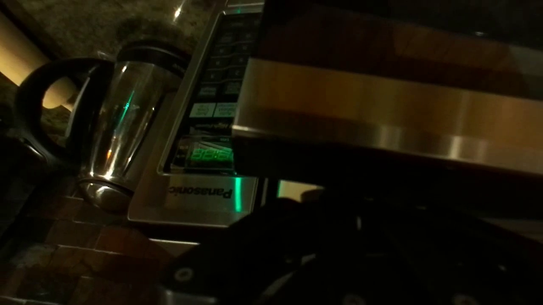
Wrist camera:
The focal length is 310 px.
Estimate depth: the point at column 65, row 244.
1: 313.2 cm 2: 105.9 cm 3: 182.1 cm 4: 61.6 cm
4
Tell me how far into the scene the point at column 60, row 40 sits, measured from the camera.
1: 92.6 cm 2: 328.6 cm 3: 49.2 cm 4: 174.5 cm
3
How far away does the point at column 202, row 88 sit from the point where this was shot?
1: 26.9 cm 2: 16.1 cm
1
What distance is the point at column 237, row 216 from the camera at?
1: 11.8 cm 2: 54.2 cm 3: 32.6 cm 4: 19.6 cm
4
Compute the norm of the vector from the point at column 85, row 73 to the point at column 202, row 88.
1: 39.2 cm 2: 18.7 cm 3: 27.1 cm 4: 56.8 cm
3
Measure how far the point at column 74, row 22 and the point at column 60, row 40 are from each other.
1: 5.5 cm 2: 3.1 cm
1
Report the depth value at the point at column 65, row 93.
1: 34.4 cm 2: 22.6 cm 3: 79.7 cm 4: 52.4 cm
4
Along the viewing direction, how far away is the point at column 85, row 73?
1: 76.8 cm 2: 43.8 cm
2
